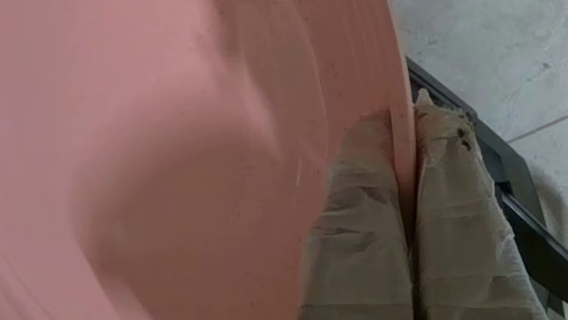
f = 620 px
Tell me by how much the spot at pixel (566, 227) is farther from the camera than the spot at pixel (258, 249).

by 46.5 centimetres

Tell me the depth offset from the spot at pixel (225, 16) to the spot at pixel (456, 23).

by 46.8 centimetres

The plate seen at (99, 129) — depth?

Somewhere near 20.8 centimetres.

